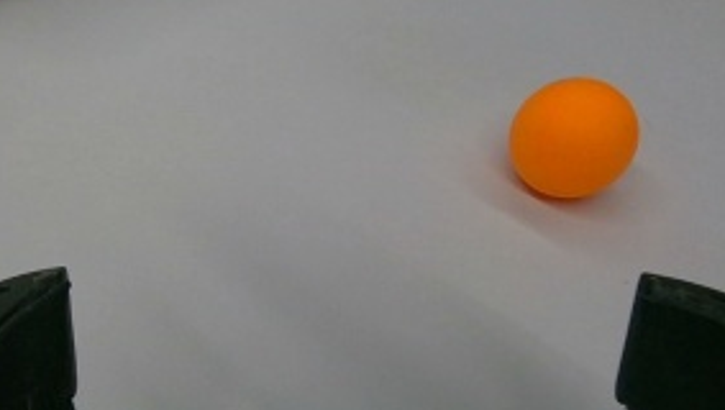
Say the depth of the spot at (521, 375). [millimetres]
159 mm

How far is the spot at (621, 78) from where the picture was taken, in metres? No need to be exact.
0.26 m

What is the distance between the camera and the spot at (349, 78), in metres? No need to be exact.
0.25 m

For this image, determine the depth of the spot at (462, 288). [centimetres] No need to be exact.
18 cm

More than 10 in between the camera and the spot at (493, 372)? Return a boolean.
false

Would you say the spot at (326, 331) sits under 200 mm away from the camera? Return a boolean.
true

